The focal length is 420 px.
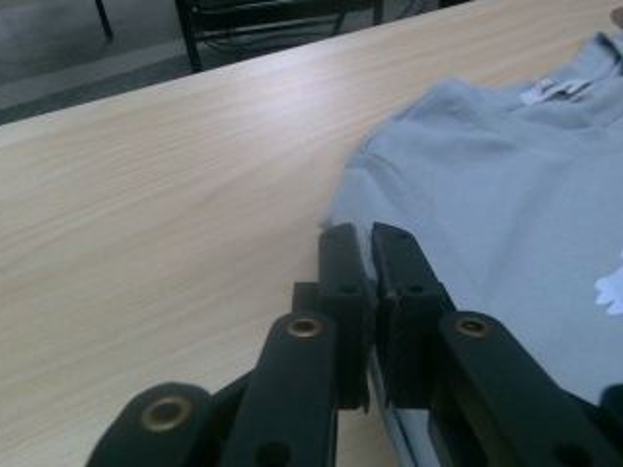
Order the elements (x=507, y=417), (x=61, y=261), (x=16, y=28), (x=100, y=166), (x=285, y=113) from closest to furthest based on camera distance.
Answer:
(x=507, y=417) → (x=61, y=261) → (x=100, y=166) → (x=285, y=113) → (x=16, y=28)

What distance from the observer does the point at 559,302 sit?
20.0 centimetres

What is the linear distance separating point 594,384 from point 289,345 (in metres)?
0.175

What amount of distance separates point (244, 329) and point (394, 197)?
0.102 meters

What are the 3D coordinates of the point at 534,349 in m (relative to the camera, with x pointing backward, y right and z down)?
(-0.187, 0.100, 0.052)

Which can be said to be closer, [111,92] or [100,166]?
[100,166]

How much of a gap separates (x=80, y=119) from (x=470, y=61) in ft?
0.892

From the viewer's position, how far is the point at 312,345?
2.62 inches

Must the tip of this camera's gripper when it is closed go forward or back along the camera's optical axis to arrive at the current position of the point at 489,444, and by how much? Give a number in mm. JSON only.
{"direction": "back", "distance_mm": 60}

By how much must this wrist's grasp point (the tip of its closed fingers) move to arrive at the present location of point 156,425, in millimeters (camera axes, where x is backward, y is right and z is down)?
(58, -33, 18)

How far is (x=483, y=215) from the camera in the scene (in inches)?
8.98

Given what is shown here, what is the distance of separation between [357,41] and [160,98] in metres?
0.151

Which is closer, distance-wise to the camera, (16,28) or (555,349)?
(555,349)

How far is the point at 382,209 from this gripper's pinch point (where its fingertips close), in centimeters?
11.0

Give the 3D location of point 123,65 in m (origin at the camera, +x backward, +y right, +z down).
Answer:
(-1.340, -0.592, -0.532)

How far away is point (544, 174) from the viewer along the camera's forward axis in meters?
0.245

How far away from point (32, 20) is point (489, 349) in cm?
189.2

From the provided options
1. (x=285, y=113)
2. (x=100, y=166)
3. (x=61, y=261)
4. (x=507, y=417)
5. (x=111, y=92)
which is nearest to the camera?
(x=507, y=417)

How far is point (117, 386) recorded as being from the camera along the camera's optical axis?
17.8cm

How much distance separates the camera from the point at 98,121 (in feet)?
0.881

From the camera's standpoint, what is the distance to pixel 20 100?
1247 millimetres

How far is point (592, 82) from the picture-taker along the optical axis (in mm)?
285

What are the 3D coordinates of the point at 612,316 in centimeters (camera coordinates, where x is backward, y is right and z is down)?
(-19.5, 14.3, 3.9)

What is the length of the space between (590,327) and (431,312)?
6.37 inches

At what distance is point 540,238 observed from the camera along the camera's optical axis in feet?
0.721

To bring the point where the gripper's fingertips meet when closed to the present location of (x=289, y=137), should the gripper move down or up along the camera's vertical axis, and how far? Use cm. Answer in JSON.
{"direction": "up", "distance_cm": 6.7}

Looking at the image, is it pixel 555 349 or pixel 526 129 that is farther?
pixel 526 129
